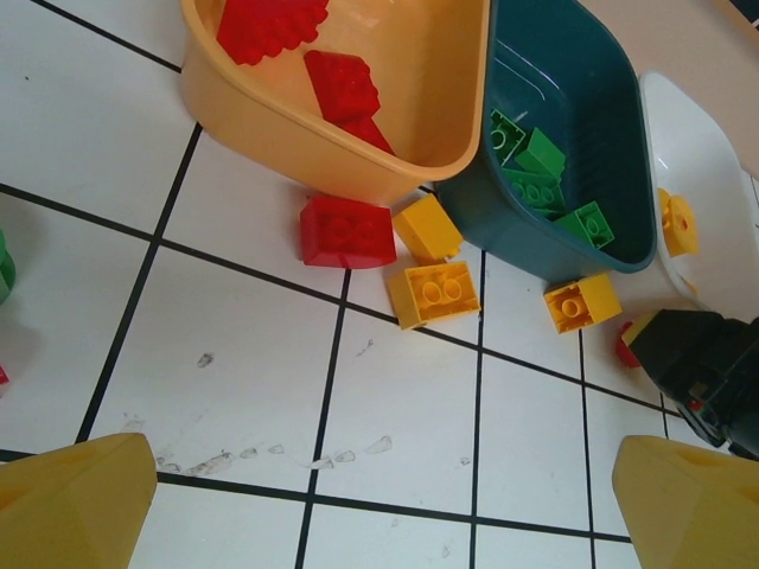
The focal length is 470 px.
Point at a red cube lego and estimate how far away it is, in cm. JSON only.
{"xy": [346, 91], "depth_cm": 28.3}
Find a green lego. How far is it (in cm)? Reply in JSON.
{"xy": [541, 157], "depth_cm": 37.5}
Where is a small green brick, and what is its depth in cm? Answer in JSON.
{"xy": [506, 136], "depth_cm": 35.8}
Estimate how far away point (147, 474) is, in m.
0.092
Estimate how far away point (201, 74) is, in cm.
20.8
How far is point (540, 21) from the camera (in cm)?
39.9
